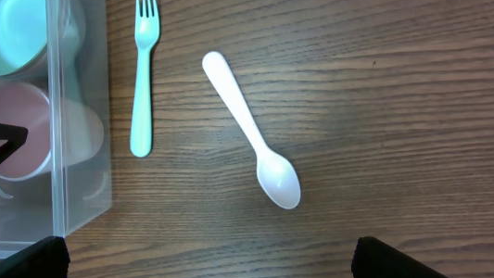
If you cut the photo in half but wanted to keep the part of the container at 18,211, which half would you throw away, right or left?
Answer:
right
Does the right half of the photo contain less or more of the container at 18,211 than the left half?
Answer:
less
